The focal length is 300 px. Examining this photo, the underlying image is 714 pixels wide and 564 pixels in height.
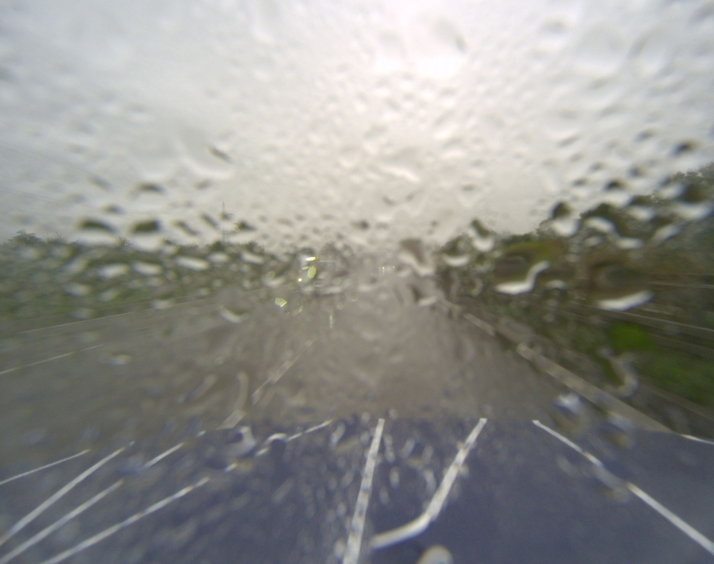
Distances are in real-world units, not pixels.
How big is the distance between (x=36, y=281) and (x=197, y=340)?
615 inches

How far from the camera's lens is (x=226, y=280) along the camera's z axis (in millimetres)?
33205

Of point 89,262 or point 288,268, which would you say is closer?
point 89,262

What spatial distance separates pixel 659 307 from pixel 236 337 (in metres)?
7.93

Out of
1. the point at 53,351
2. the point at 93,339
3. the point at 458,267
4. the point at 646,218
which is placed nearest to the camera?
the point at 53,351

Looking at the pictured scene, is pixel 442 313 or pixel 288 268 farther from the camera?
pixel 288 268

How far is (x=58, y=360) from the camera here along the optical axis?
640 cm

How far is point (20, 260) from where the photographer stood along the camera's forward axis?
1858 cm

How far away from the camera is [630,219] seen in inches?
1517

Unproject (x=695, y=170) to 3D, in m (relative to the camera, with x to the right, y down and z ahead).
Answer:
(34.98, -11.52, 27.53)

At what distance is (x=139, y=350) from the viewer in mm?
6918

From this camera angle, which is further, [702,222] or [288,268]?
[288,268]

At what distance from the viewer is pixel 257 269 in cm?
4551

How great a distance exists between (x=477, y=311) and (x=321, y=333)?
498 cm

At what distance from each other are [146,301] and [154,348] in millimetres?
13790

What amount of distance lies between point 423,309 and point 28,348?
10.2 metres

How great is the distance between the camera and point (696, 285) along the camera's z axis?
4.30 m

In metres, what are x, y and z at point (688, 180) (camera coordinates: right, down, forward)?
(35.99, -11.03, 29.04)

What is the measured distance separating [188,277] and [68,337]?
21.6m

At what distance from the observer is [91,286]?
19149mm

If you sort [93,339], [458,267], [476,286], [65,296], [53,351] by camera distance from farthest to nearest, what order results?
1. [65,296]
2. [458,267]
3. [476,286]
4. [93,339]
5. [53,351]

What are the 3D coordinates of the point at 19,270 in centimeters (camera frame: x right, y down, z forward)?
(-1680, -65, 1663)

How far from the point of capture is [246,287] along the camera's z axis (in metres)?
30.4
